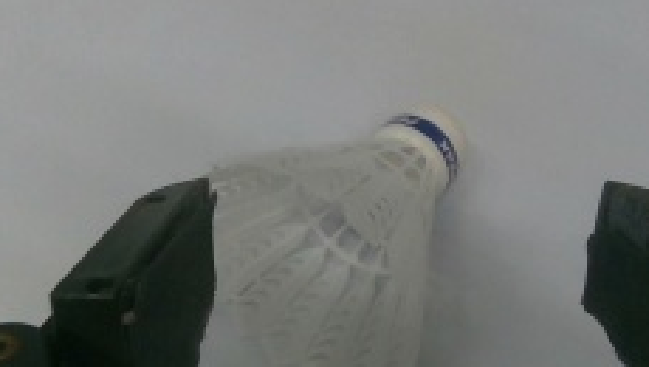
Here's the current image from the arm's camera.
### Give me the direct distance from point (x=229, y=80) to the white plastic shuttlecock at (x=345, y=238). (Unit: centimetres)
6.9 centimeters.

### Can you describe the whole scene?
A white shuttlecock with a blue band around its rounded base lies on a plain, pale grey surface. Two dark gripper jaws come in from the left and right edges, open on either side of it. Nothing else is on the surface in view.

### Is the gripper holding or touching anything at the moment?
The jaws are open and not gripping anything, though the left one looks very close to the shuttlecock's skirt and may be touching it.

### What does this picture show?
It shows a white shuttlecock on a pale surface between the open dark jaws of a gripper.

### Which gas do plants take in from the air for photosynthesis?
Carbon dioxide

